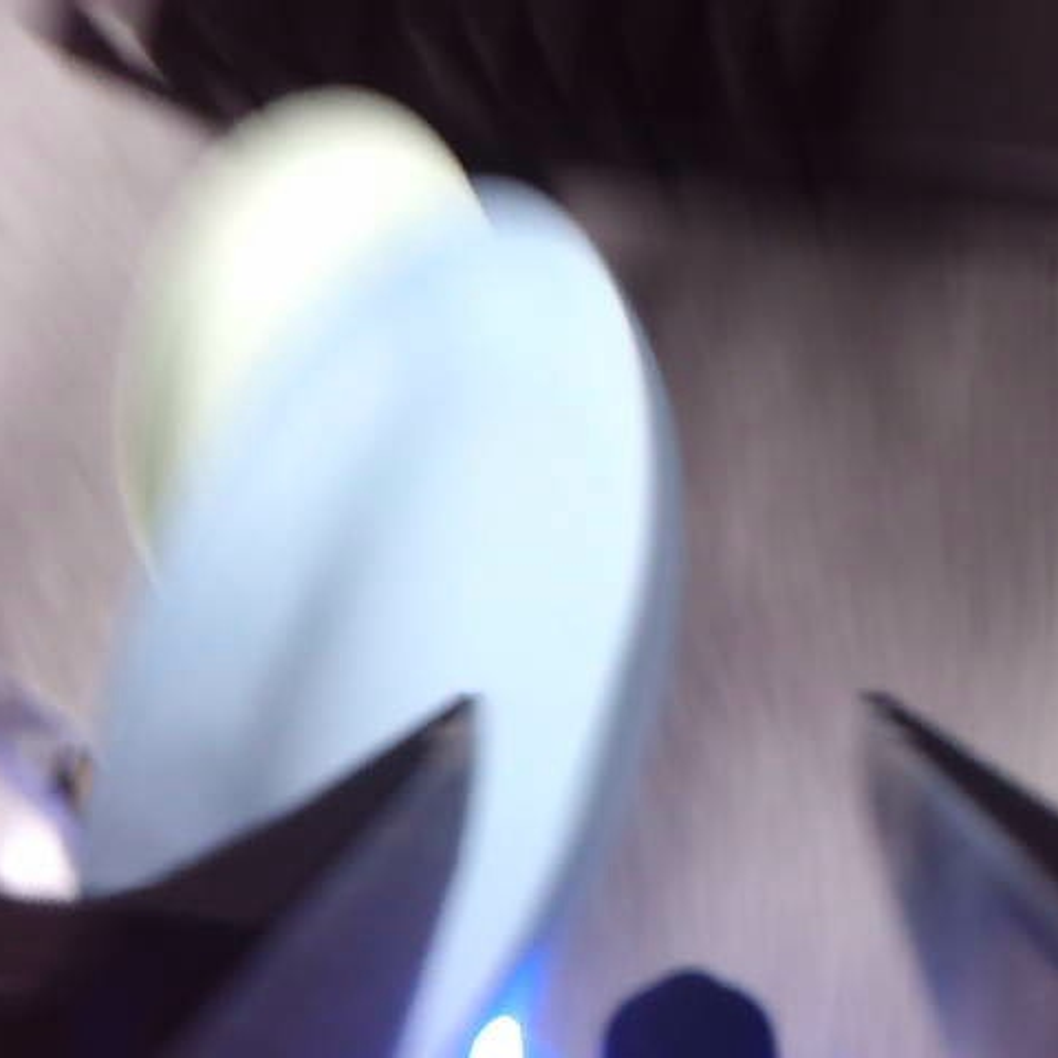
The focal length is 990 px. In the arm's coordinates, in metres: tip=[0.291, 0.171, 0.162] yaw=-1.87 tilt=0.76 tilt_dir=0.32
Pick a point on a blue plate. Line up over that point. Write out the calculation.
Blue plate: at (395, 620)
Spot straight below the gripper: (943, 737)
Error right in the image ≈ -0.117 m
Error up in the image ≈ 0.027 m
Image right, in the arm's axes = (cos(yaw), sin(yaw)) = (cos(-1.87), sin(-1.87)) = (-0.295, -0.956)
Image up, in the arm's axes = (-sin(yaw), cos(yaw)) = (0.956, -0.295)
Move = error right * image right + error up * image up = -0.117 * (-0.295, -0.956) + 0.027 * (0.956, -0.295) = (0.060, 0.104) m
Target = tip + move = (0.291, 0.171) + (0.060, 0.104) = (0.351, 0.275) m
Length of the move = sqrt(0.060^2 + 0.104^2) = 0.120 m
Lined up before moving (within 0.02 m)? 0.120 >= 0.02, so no
